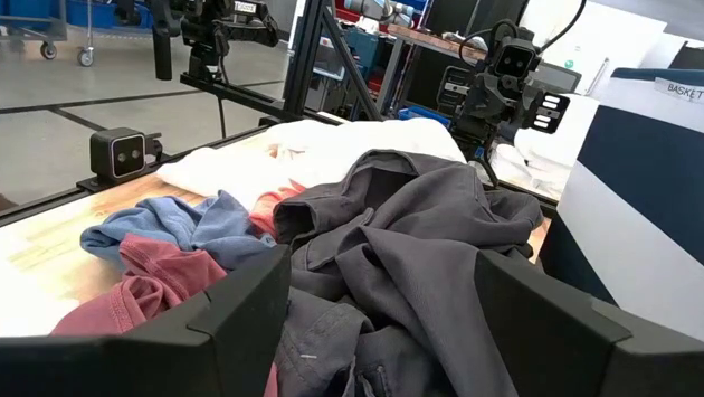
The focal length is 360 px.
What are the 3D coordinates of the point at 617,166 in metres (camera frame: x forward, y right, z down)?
(0.334, 0.247, -0.030)

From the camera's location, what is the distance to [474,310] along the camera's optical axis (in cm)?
22.2

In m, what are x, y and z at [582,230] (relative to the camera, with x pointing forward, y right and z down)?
(0.368, 0.236, 0.033)

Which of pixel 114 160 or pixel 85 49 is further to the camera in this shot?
pixel 85 49

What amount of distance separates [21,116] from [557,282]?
111.50 inches

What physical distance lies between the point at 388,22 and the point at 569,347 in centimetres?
286.0

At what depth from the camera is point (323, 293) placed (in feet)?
0.84

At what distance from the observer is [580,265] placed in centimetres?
34.9

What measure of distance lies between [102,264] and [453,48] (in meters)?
2.55

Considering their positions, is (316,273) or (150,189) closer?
(316,273)

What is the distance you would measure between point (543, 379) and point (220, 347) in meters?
0.07

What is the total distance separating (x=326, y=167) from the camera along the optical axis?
50.4 cm

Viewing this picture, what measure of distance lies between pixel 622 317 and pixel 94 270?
0.33m

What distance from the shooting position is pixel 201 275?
0.25 meters

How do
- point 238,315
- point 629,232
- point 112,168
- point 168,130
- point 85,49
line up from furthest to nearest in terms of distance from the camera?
point 85,49 → point 168,130 → point 112,168 → point 629,232 → point 238,315

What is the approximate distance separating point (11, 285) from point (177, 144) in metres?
2.27

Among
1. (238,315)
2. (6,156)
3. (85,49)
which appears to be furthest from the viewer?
(85,49)

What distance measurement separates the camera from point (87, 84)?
9.281 ft

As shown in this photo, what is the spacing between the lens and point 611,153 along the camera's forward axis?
35.0 centimetres

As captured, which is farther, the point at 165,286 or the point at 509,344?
the point at 165,286

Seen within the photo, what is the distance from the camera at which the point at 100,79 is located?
3.02 meters

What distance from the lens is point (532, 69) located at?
54.2 centimetres

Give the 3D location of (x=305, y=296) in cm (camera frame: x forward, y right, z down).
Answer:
(23.3, -3.0, 6.3)
